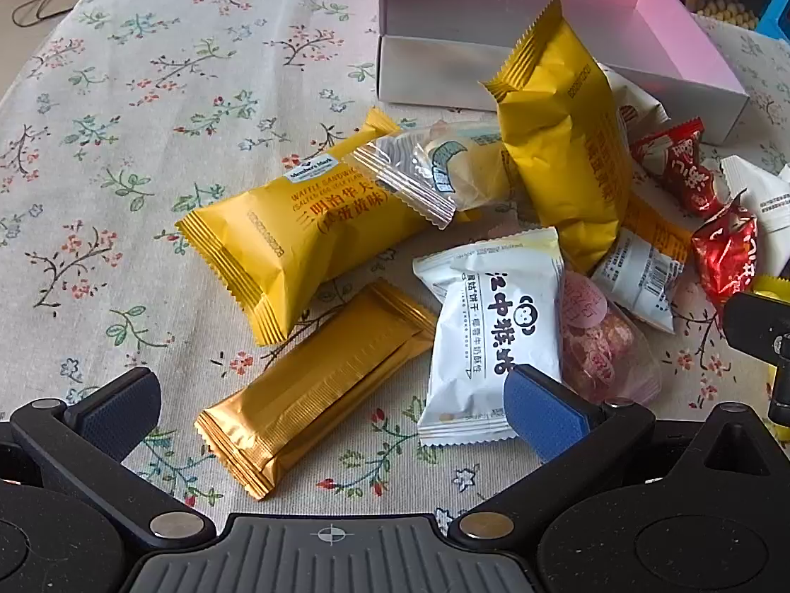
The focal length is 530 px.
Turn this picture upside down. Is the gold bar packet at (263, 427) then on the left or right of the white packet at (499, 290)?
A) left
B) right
B
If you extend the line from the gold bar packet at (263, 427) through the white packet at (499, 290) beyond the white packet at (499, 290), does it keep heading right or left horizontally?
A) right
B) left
A
